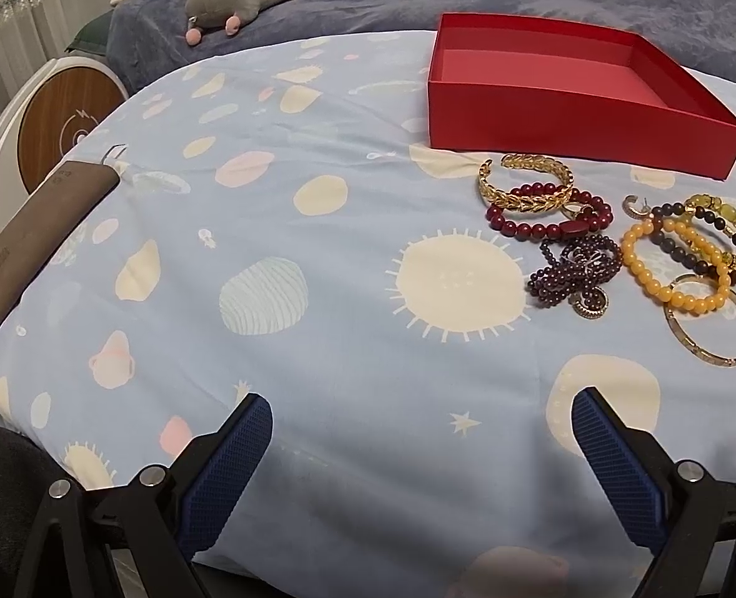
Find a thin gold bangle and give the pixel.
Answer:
(712,320)

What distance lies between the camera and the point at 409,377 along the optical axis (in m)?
0.15

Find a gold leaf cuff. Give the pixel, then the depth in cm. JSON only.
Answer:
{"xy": [524, 183], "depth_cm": 21.0}

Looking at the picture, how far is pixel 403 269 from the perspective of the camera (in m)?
0.18

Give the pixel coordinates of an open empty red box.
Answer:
[575,88]

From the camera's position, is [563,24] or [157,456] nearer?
[157,456]

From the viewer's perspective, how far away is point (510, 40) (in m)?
0.34

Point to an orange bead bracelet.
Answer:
[668, 266]

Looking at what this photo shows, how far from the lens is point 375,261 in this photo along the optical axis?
0.623ft

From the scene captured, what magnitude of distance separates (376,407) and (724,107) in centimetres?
33.0

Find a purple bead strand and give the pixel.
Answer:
(575,269)

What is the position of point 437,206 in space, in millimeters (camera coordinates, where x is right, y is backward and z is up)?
(38, -207, 51)

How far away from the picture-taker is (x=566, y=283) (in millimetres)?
157

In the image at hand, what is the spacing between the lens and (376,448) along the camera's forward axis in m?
0.14

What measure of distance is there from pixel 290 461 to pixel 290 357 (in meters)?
0.05

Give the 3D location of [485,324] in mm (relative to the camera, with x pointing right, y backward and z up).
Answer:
(50, -159, -11)

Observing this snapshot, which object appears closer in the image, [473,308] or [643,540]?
[643,540]

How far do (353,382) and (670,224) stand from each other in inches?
7.33

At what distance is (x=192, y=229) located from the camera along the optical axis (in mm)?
228

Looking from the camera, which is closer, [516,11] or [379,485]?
[379,485]

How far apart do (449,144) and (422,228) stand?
0.08 meters

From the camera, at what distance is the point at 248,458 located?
10.2 cm

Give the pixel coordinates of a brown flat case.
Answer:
[37, 245]
